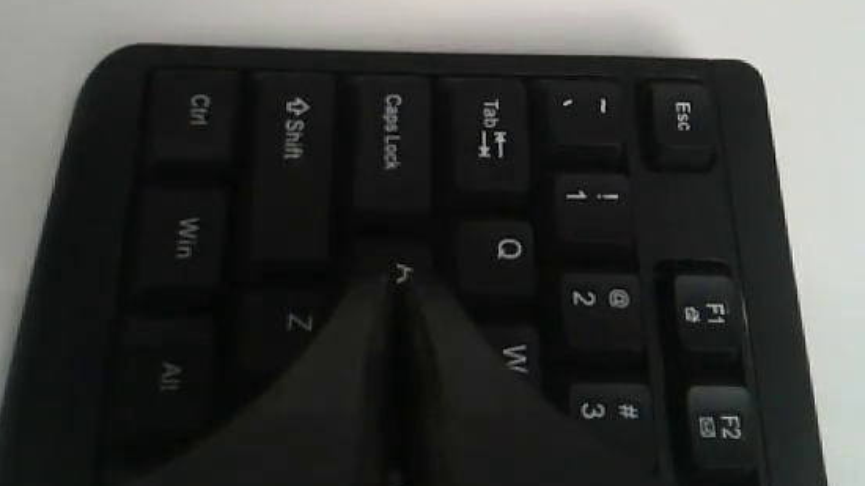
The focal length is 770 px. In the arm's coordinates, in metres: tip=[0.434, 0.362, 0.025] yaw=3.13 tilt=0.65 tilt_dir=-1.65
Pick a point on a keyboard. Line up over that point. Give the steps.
Keyboard: pixel (296, 167)
Going straight down, the gripper lands at: (383, 368)
Gap right in the image ≈ -0.017 m
Gap up in the image ≈ 0.036 m
Image right, in the arm's axes = (cos(yaw), sin(yaw)) = (cos(3.13), sin(3.13)) = (-1.000, 0.012)
Image up, in the arm's axes = (-sin(yaw), cos(yaw)) = (-0.012, -1.000)
Move = gap right × image right + gap up × image up = -0.017 × (-1.000, 0.012) + 0.036 × (-0.012, -1.000) = (0.017, -0.036) m
New position = tip + move = (0.434, 0.362) + (0.017, -0.036) = (0.451, 0.326) m
Length of the move = √(0.017² + (-0.036)²) = 0.040 m
Already lined up (within 0.02 m)? 0.040 ≥ 0.02, so no
